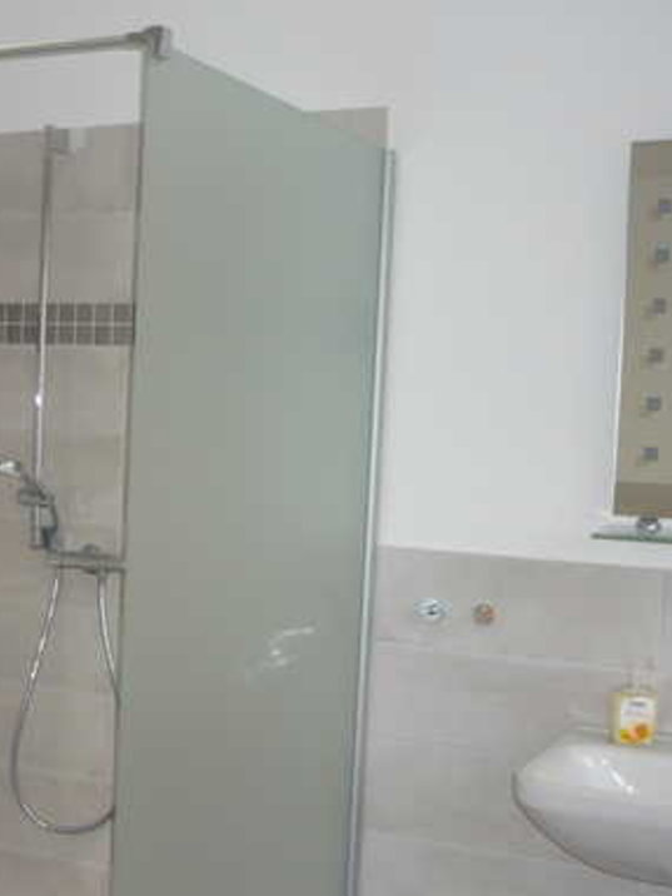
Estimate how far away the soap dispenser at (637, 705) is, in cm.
265.2
